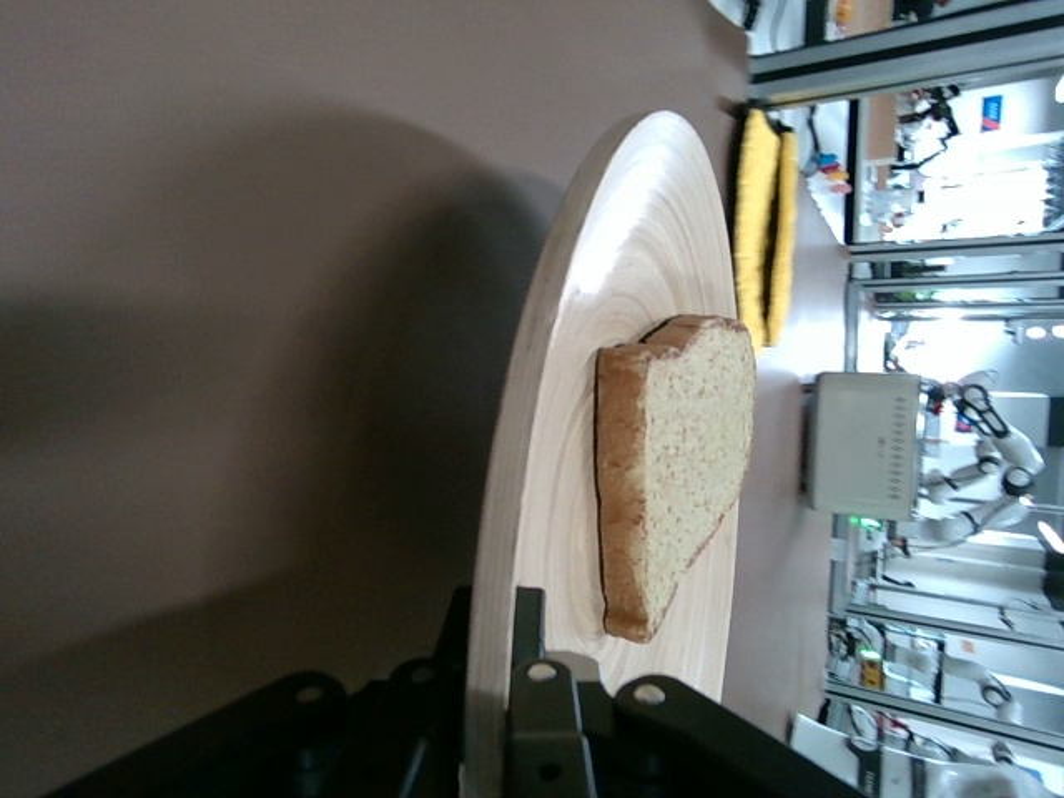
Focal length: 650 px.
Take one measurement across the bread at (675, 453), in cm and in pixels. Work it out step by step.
Actual size ≈ 11.4 cm
Edge pixels: (675, 318), (675, 591)
Size in the image = 591 - 318 = 273 px
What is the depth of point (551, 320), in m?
0.131
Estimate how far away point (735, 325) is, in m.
0.301
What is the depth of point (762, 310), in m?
0.650
